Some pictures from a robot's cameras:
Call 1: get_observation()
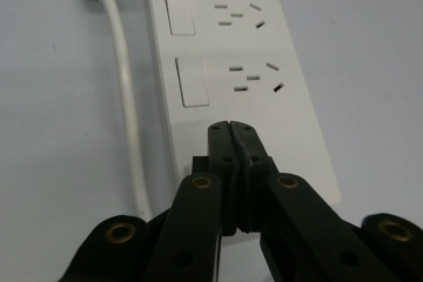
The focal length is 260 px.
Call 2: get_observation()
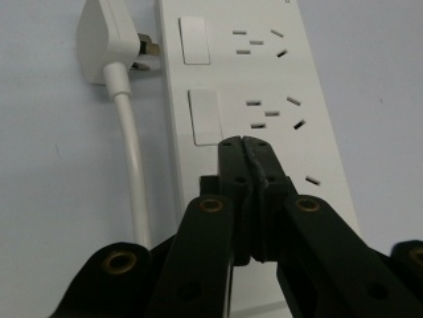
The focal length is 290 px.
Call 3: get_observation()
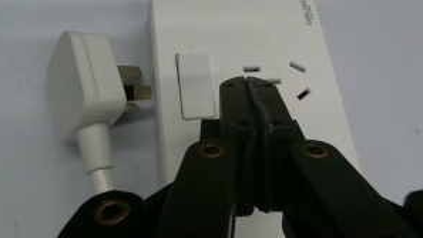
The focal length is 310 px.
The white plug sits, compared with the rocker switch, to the left in the photo.
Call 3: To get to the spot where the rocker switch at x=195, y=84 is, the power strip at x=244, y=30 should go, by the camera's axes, 0.8 inches left, 1.0 inches down and 0.6 inches back.
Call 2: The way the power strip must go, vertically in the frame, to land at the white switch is up.
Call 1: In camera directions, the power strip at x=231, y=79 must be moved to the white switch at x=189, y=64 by 0.9 inches left, 0.3 inches up and 0.1 inches back.
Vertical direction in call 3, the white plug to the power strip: up.
